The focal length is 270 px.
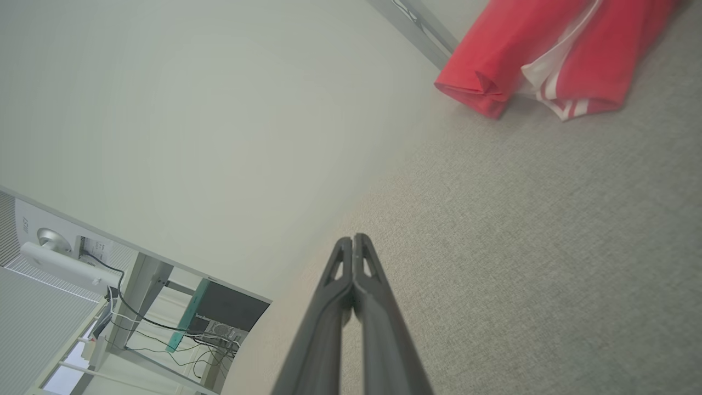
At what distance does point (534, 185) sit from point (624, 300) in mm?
92

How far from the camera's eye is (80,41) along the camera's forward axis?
0.587 metres

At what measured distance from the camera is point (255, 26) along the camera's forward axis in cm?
59.0

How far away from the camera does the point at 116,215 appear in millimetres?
828

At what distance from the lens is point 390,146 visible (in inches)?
28.64

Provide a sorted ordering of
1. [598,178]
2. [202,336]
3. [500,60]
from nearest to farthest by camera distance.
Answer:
[598,178] → [500,60] → [202,336]

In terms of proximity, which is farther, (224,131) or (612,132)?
(224,131)

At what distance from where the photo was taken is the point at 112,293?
110.3cm

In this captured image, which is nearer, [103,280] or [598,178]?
[598,178]

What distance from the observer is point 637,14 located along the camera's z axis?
15.8 cm

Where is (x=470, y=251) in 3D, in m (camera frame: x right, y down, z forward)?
(0.094, 0.025, 0.210)

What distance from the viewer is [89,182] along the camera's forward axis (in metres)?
0.769

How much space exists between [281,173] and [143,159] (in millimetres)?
380

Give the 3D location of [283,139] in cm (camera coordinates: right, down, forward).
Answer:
(-17.7, -21.4, 71.9)

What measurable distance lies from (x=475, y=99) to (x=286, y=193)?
0.627 m

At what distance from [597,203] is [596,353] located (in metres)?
0.081

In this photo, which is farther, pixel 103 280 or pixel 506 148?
pixel 103 280

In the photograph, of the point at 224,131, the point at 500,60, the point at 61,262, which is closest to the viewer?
the point at 500,60

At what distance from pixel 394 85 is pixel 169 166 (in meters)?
0.646

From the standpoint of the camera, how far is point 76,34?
0.579m

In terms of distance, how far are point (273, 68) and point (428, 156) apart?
1.620ft

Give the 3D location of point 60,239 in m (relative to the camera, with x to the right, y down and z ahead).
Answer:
(-1.137, 0.076, 1.020)

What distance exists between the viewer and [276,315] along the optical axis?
609mm
